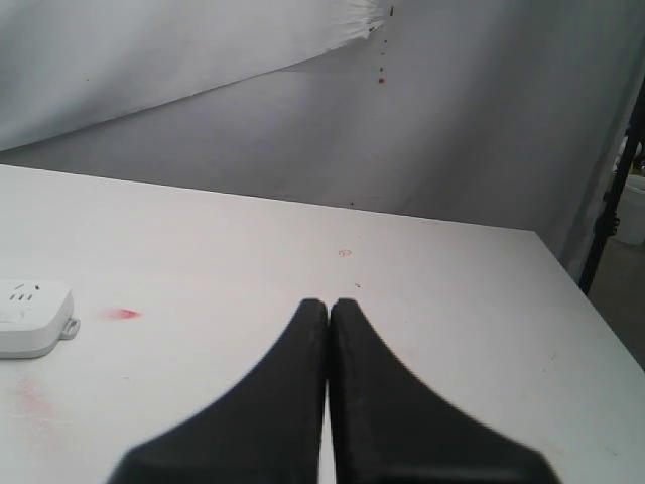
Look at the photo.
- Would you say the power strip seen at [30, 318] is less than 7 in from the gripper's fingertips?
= no
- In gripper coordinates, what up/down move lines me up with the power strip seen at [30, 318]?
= down by 4.9 in
